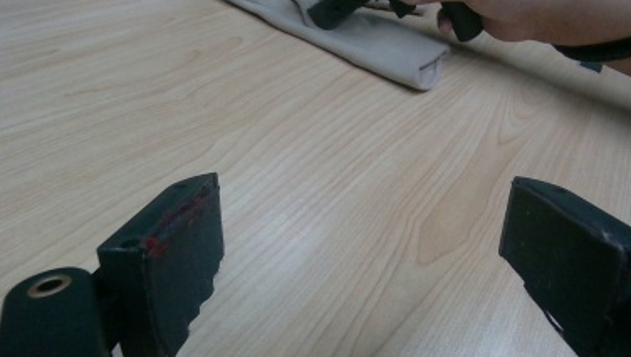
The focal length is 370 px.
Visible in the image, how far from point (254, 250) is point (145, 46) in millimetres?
208

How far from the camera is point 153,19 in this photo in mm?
320

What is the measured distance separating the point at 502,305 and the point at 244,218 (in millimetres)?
125

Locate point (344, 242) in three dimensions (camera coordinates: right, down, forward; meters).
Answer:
(0.014, 0.031, 0.173)

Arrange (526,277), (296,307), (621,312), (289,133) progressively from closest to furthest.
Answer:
(621,312)
(526,277)
(296,307)
(289,133)

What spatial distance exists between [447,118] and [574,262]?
20.6cm

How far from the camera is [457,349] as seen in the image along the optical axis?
0.464ft

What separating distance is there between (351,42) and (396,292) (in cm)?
23.3

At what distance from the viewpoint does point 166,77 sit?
25.7 cm

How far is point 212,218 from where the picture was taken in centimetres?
9.3

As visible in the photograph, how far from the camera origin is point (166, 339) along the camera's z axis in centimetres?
7.0

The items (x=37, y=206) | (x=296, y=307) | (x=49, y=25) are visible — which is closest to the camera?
(x=296, y=307)

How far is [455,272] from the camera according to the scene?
6.60 inches

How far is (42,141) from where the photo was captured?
19.9 cm

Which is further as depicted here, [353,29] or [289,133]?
[353,29]

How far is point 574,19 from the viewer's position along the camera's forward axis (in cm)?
27.3

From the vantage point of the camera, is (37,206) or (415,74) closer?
(37,206)

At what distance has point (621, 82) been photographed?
347mm

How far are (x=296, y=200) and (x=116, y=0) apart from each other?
285mm

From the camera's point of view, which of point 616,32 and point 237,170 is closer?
point 237,170

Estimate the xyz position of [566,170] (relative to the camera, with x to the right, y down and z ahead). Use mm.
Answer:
(167, -6, 235)

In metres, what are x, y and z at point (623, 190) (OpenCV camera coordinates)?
(0.199, 0.008, 0.226)

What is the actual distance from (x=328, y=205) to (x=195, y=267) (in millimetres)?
111
